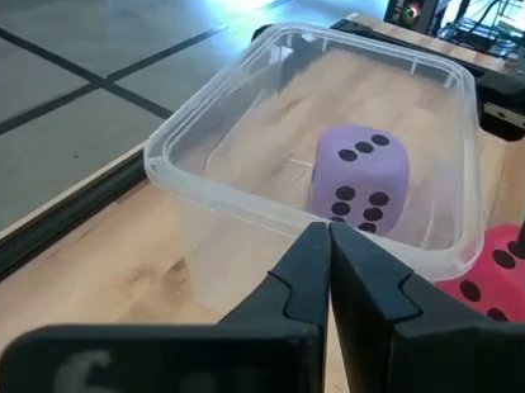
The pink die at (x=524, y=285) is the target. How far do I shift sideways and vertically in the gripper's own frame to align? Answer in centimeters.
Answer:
14.7 centimeters to the right, 11.5 centimeters down.
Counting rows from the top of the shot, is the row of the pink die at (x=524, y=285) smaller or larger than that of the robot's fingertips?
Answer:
Larger.
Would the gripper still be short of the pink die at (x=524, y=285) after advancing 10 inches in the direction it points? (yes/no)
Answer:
No.
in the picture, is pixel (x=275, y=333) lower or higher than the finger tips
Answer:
Lower.
